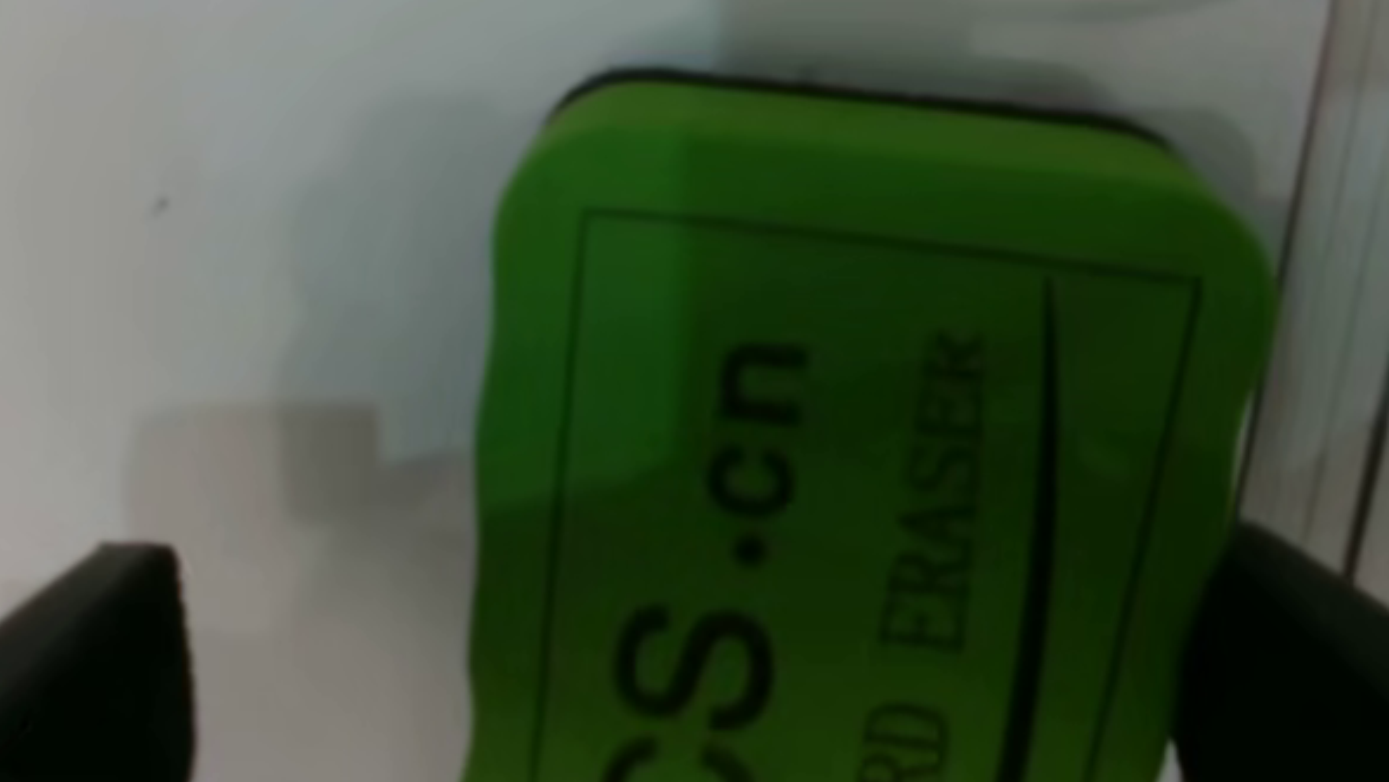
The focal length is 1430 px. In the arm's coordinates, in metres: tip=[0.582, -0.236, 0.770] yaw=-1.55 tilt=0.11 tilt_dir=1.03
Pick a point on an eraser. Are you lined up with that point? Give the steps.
Eraser: at (875, 499)
Going straight down, the gripper lands at: (671, 583)
Gap right in the image ≈ 0.017 m
Gap up in the image ≈ 0.009 m
Image right, in the arm's axes = (cos(yaw), sin(yaw)) = (cos(-1.55), sin(-1.55)) = (0.021, -1.000)
Image up, in the arm's axes = (-sin(yaw), cos(yaw)) = (1.000, 0.021)
Move = gap right * image right + gap up * image up = 0.017 * (0.021, -1.000) + 0.009 * (1.000, 0.021) = (0.009, -0.017) m
New position = tip + move = (0.582, -0.236) + (0.009, -0.017) = (0.591, -0.253) m
Distance to move = sqrt(0.009^2 + (-0.017)^2) = 0.019 m
Lined up (within 0.02 m)? 0.019 < 0.02, so yes
